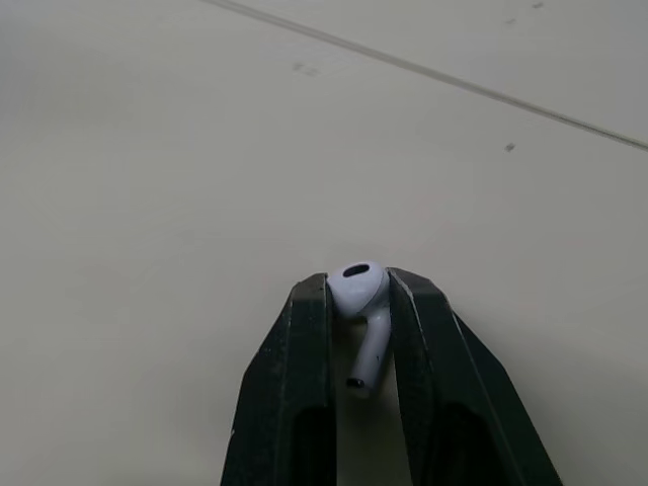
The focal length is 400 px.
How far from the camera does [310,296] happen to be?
0.259 ft

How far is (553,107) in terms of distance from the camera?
143mm

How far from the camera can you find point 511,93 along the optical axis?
0.485 ft

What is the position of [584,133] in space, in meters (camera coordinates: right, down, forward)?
(0.092, -0.039, 0.138)

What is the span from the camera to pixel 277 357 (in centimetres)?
6.7

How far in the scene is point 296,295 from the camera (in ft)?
0.264

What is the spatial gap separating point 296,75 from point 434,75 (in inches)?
2.17

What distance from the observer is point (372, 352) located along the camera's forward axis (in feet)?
0.289

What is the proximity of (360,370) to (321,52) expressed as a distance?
0.135 meters

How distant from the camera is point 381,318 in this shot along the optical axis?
0.298 feet

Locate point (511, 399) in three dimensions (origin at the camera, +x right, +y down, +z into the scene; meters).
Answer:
(0.029, 0.024, 0.062)

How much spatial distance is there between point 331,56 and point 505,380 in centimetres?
14.5

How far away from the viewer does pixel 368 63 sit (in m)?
0.162

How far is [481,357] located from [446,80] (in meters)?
0.123

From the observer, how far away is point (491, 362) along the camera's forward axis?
66mm

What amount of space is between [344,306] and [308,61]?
0.386ft

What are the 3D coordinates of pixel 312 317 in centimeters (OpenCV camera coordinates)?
(-0.2, 1.3, 7.2)
